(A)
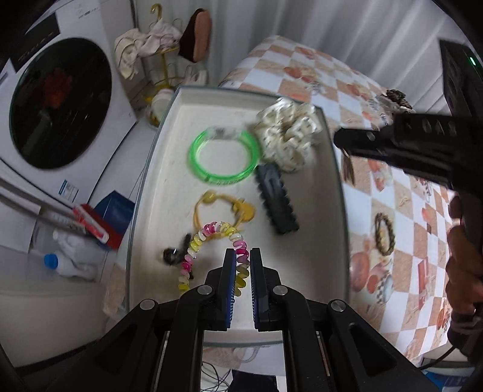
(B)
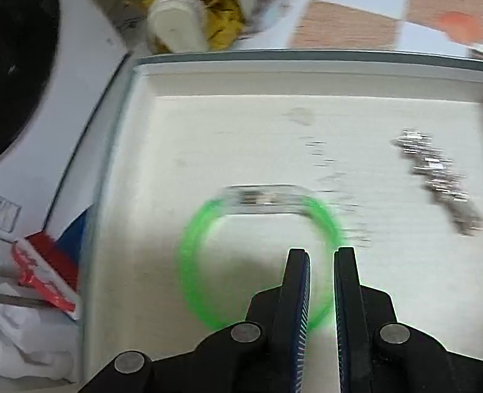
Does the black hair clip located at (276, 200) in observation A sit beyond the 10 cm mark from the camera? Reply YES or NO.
YES
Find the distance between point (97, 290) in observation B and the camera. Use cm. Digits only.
17.1
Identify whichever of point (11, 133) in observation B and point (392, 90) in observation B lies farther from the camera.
point (11, 133) in observation B
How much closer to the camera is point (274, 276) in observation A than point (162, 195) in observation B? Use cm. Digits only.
11.2
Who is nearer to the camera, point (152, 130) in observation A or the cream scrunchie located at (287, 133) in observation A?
cream scrunchie located at (287, 133) in observation A
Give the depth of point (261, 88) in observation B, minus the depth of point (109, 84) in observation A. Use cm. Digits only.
-30.8
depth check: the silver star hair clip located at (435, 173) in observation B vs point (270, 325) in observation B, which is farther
silver star hair clip located at (435, 173) in observation B
